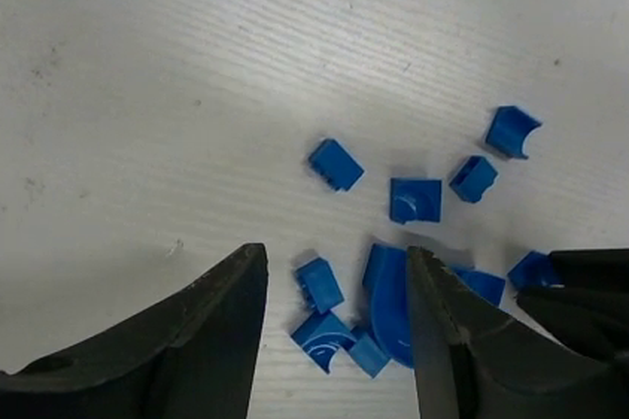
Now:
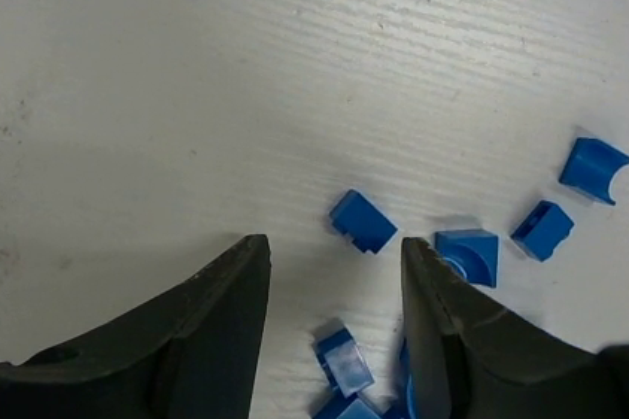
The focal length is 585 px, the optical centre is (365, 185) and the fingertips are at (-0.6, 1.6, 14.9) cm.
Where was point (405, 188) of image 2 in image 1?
[368, 140]
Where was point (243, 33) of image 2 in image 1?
[240, 4]
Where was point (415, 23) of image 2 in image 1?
[377, 6]
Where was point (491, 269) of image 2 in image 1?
[436, 208]
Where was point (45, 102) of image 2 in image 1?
[73, 50]
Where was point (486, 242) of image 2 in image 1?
[432, 185]
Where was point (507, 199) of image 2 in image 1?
[447, 152]
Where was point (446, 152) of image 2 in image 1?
[400, 112]
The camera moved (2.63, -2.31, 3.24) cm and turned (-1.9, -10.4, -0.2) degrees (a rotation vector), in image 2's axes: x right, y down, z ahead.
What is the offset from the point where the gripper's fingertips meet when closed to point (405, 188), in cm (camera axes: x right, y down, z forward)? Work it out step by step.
Same point in image 1: (368, 140)
Lens distortion: small
Corrected for the turn = (368, 140) rotated by (1.9, 10.4, 0.2) degrees = (476, 120)
Shift in x = 476 - 405 = 71 px
Pixels from centre = 476 - 365 = 111 px
Depth = (focal length * move right - pixels from centre * move ahead) / shift = (585 * 2.63 - 111 * 3.24) / 71 = (1538.55 - 359.64) / 71 = 1178.91 / 71 = 16.6 cm
Right of the camera = (x - centre x) * depth / focal length = (405 - 365) * 16.6 / 585 = 1.1 cm
Down from the camera = (y - centre y) * depth / focal length = (188 - 185) * 16.6 / 585 = 0.1 cm
Offset = (right, down, depth) - fingertips = (1.1, 0.1, 16.6) - (-0.6, 1.6, 14.9) = (1.7, -1.5, 1.7) cm
Between the fingers? no
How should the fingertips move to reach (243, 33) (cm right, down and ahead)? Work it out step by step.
Same point in image 1: (240, 4)
Lens distortion: small
Corrected for the turn = (240, 4) rotated by (1.9, 10.4, 0.2) degrees = (348, -14)
Shift in x = 348 - 243 = 105 px
Pixels from centre = 348 - 365 = -17 px
Depth = (focal length * move right - pixels from centre * move ahead) / shift = (585 * 2.63 - (-17) * 3.24) / 105 = (1538.55 - (-55.08)) / 105 = 1593.63 / 105 = 15.2 cm
Right of the camera = (x - centre x) * depth / focal length = (243 - 365) * 15.2 / 585 = -3.2 cm
Down from the camera = (y - centre y) * depth / focal length = (33 - 185) * 15.2 / 585 = -3.9 cm
Offset = (right, down, depth) - fingertips = (-3.2, -3.9, 15.2) - (-0.6, 1.6, 14.9) = (-2.6, -5.5, 0.3) cm
Between the fingers? no
